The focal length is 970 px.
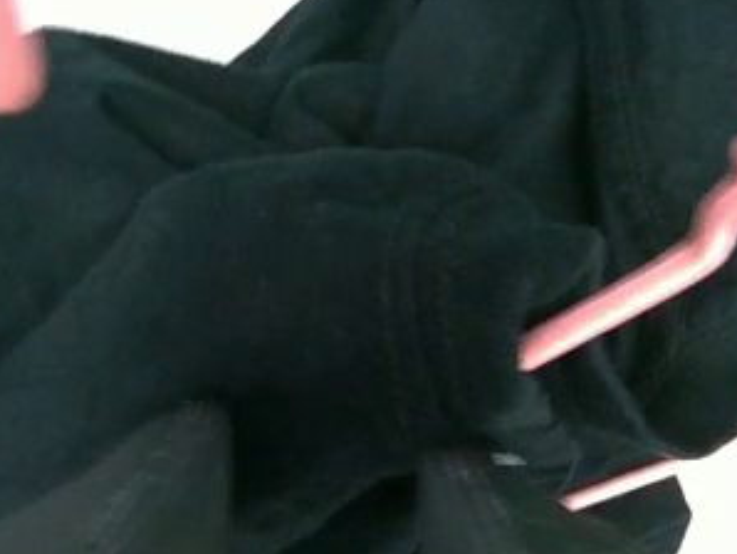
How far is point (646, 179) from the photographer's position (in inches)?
7.49

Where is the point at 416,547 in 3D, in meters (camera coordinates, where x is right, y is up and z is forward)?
(0.008, -0.046, 0.161)

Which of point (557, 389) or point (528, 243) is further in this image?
point (557, 389)

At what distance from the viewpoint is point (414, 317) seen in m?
0.132

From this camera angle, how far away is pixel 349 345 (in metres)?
0.136

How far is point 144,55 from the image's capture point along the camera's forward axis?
0.191 metres

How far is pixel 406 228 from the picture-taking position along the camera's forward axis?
0.444 feet

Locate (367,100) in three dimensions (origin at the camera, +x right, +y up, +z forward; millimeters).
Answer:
(0, 36, 199)

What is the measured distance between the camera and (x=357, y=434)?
0.138 m

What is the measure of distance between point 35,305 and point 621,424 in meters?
0.113

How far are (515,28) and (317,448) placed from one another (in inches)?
4.16

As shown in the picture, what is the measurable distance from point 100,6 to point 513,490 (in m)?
0.175

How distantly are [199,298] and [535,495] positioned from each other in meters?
0.062

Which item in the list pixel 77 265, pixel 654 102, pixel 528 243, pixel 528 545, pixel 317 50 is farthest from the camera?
pixel 317 50

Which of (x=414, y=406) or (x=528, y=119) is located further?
(x=528, y=119)

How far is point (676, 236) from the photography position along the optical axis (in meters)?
0.189

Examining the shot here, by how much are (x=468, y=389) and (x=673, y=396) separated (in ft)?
0.292

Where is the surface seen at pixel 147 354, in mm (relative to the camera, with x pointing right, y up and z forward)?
(-33, -12, 145)

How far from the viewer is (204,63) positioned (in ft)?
0.643

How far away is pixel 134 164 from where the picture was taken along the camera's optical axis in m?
0.170

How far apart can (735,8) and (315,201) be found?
0.106 m

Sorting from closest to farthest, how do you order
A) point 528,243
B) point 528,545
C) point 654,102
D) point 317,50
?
point 528,545
point 528,243
point 654,102
point 317,50

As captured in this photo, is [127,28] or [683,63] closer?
[683,63]
